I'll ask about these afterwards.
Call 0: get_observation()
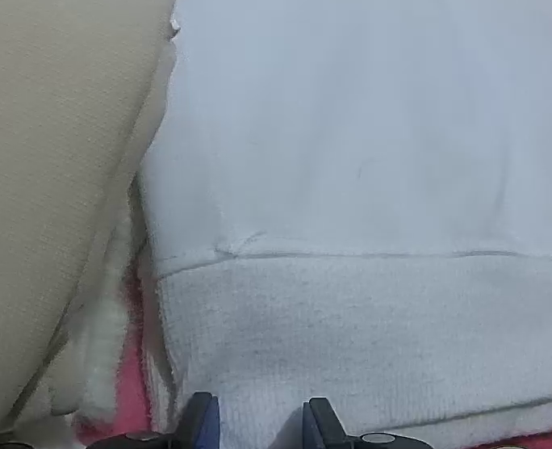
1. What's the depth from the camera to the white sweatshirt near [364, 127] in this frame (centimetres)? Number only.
21.7
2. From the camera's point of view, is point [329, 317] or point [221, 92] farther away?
point [221, 92]
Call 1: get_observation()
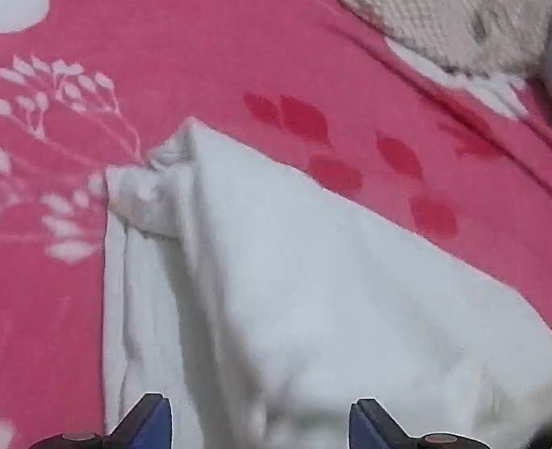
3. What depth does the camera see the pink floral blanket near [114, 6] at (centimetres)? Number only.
46.7
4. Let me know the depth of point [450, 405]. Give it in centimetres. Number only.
17.2
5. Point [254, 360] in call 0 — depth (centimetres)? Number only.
16.1
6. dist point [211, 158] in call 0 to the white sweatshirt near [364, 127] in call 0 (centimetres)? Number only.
6.1
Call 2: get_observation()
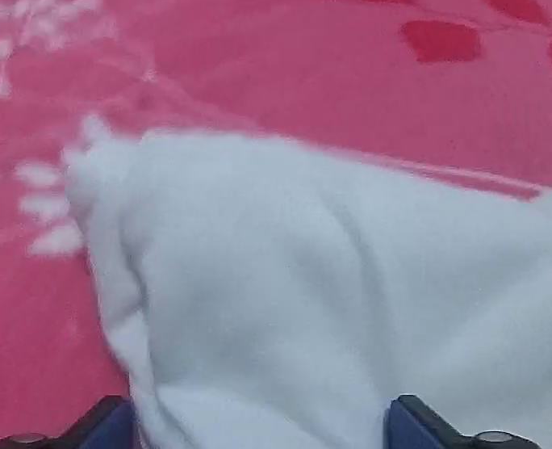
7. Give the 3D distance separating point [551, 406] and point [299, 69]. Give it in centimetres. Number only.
17.5
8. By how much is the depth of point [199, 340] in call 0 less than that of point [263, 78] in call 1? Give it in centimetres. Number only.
33.2
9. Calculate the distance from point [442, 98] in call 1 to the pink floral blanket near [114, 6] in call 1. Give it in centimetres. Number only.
32.7
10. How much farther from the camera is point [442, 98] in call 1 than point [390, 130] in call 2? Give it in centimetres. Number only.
34.7
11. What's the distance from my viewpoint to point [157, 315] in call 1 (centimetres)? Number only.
28.9
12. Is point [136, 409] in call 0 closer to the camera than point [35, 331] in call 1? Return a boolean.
True
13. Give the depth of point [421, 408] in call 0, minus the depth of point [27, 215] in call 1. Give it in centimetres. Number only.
-13.8
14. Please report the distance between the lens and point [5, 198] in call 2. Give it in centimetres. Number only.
19.6
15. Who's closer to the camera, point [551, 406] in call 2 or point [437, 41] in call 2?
point [551, 406] in call 2
